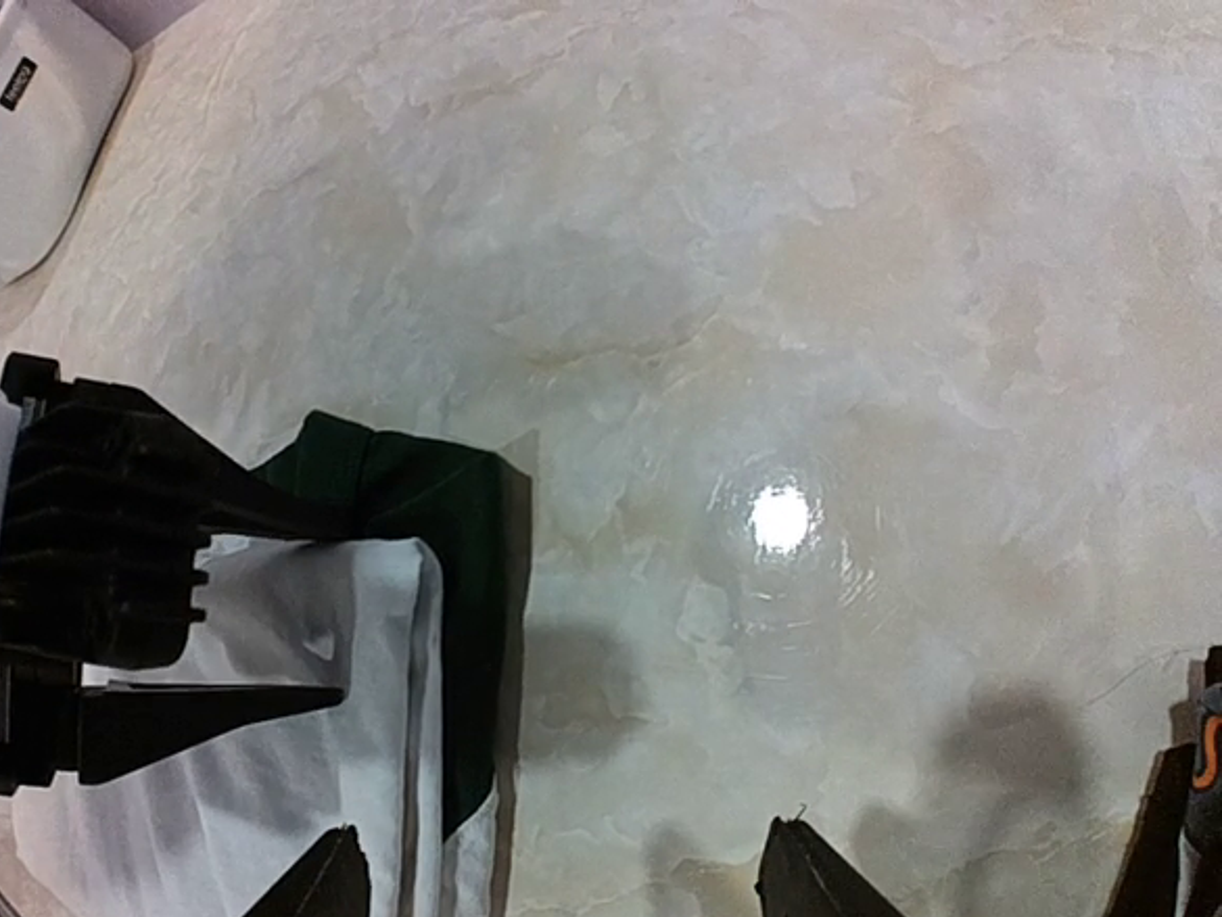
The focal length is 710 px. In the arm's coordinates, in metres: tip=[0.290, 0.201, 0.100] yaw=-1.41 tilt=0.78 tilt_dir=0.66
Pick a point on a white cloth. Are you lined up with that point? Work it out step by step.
White cloth: pixel (161, 855)
Going straight down, the gripper lands at: (718, 771)
Error right in the picture ≈ -0.207 m
Error up in the picture ≈ -0.050 m
Picture right, in the arm's axes = (cos(yaw), sin(yaw)) = (cos(-1.41), sin(-1.41)) = (0.160, -0.987)
Picture up, in the arm's axes = (-sin(yaw), cos(yaw)) = (0.987, 0.160)
Move = error right · picture right + error up · picture up = -0.207 · (0.160, -0.987) + (-0.050) · (0.987, 0.160) = (-0.082, 0.196) m
Goal = tip + move = (0.290, 0.201) + (-0.082, 0.196) = (0.208, 0.397) m
Distance to move = √((-0.082)² + 0.196²) = 0.212 m
Lined up (within 0.02 m)? 0.212 ≥ 0.02, so no
